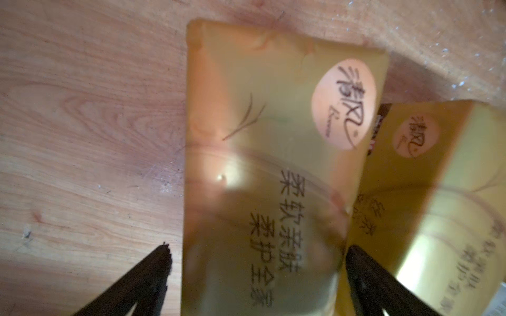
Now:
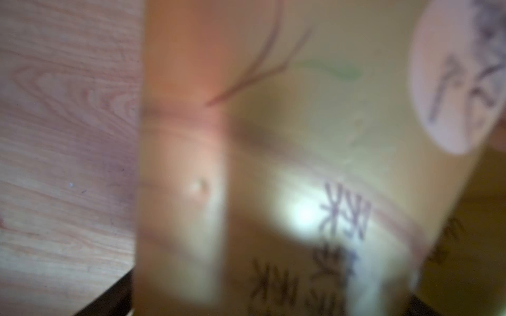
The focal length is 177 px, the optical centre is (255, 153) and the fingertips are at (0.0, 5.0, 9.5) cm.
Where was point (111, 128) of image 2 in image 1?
[134, 142]
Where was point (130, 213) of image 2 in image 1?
[144, 208]
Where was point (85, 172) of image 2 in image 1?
[111, 176]
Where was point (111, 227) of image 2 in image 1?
[129, 221]
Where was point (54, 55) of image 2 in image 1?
[95, 89]
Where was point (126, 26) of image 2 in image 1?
[149, 69]
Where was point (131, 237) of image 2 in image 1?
[145, 229]
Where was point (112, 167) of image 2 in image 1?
[132, 171]
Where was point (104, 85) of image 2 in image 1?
[130, 110]
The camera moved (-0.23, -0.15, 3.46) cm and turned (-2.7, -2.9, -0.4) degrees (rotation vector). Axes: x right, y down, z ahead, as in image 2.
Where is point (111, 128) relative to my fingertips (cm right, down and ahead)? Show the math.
In image 1: (134, 142)
Lens distortion: small
With the camera's turn undone = (134, 142) rotated by (2.7, 2.9, 0.4) degrees = (146, 133)
Disparity in x = 146 - 111 = 35 px
Pixels from centre = 146 - 255 = -109 px
Depth = (focal length × move right - pixels from centre × move ahead) / disparity = (177 × (-0.23) - (-109) × 3.46) / 35 = (-40.71 - (-377.14)) / 35 = 336.43 / 35 = 9.6 cm
Right of the camera ≈ -7.8 cm
Down from the camera ≈ -1.2 cm
Offset = (right, down, depth) - fingertips = (-7.8, -1.2, 9.6) - (0.0, 5.0, 9.5) = (-7.8, -6.2, 0.1) cm
Would closing now pinch that exact spot? no
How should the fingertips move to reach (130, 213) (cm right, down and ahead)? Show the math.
In image 1: (144, 208)
Lens distortion: small
With the camera's turn undone = (144, 208) rotated by (2.7, 2.9, 0.4) degrees = (157, 197)
Disparity in x = 157 - 130 = 27 px
Pixels from centre = 157 - 255 = -98 px
Depth = (focal length × move right - pixels from centre × move ahead) / disparity = (177 × (-0.23) - (-98) × 3.46) / 27 = (-40.71 - (-339.08)) / 27 = 298.37 / 27 = 11.1 cm
Right of the camera ≈ -7.9 cm
Down from the camera ≈ 3.5 cm
Offset = (right, down, depth) - fingertips = (-7.9, 3.5, 11.1) - (0.0, 5.0, 9.5) = (-7.9, -1.5, 1.6) cm
Would closing now pinch that exact spot? no
